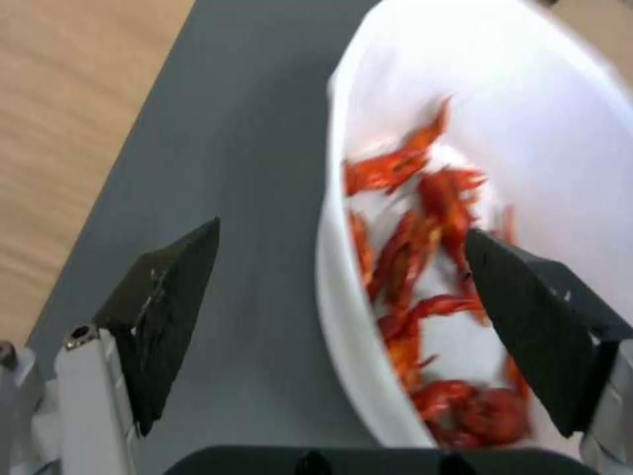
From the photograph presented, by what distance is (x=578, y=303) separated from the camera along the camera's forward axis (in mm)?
79

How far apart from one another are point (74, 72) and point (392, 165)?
222 mm

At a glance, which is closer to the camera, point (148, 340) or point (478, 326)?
point (148, 340)

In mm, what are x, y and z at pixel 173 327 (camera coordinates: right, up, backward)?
(-42, -19, -93)

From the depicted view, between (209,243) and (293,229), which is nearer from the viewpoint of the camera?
(209,243)

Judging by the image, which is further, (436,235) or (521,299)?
(436,235)

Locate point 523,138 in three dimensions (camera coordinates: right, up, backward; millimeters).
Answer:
(151, 55, -229)

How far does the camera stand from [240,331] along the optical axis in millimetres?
188

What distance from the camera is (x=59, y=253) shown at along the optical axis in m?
0.17

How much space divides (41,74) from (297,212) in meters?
0.18

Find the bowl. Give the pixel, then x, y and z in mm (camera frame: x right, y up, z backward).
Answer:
(502, 132), at (138, 59, -234)

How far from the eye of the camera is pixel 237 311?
7.51 inches

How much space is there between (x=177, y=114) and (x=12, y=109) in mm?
91

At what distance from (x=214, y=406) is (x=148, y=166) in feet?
0.39

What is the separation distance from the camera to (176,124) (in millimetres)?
216

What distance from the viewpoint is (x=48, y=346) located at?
0.16 metres

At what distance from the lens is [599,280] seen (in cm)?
20.8

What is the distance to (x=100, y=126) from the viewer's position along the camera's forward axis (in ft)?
0.66
